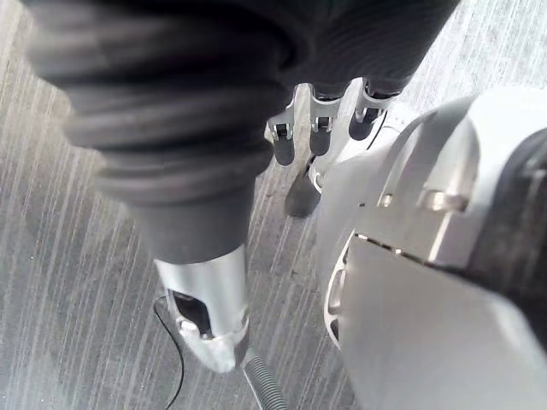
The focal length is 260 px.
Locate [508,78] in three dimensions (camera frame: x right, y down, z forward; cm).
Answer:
(51.5, -29.2, 53.8)

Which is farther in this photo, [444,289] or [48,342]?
[48,342]

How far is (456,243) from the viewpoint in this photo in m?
0.080

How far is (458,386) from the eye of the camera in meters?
0.066

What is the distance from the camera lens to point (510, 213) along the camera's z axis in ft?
0.202

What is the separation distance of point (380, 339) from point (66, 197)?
803 mm

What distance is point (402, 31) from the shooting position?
0.063 meters

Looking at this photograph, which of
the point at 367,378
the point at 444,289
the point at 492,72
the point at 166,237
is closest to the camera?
the point at 166,237

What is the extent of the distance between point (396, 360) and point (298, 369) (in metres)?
0.609

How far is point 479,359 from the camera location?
6.3cm

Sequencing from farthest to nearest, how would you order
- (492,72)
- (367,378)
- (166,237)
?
(492,72) → (367,378) → (166,237)

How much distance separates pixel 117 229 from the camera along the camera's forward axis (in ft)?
2.131

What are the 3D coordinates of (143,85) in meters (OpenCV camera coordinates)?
(-0.020, -0.021, 0.042)

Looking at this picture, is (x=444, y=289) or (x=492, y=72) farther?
(x=492, y=72)

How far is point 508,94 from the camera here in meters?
0.085

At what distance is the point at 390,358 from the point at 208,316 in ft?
0.231

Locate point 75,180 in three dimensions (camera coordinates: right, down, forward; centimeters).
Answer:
(-49.3, -8.8, 65.9)

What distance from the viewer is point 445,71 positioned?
548 mm

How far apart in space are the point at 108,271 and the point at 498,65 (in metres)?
1.017

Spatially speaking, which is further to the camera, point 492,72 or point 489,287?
point 492,72

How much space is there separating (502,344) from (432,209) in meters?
0.047

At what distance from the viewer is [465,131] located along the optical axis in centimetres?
8.6

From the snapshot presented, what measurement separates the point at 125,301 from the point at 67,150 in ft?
1.364
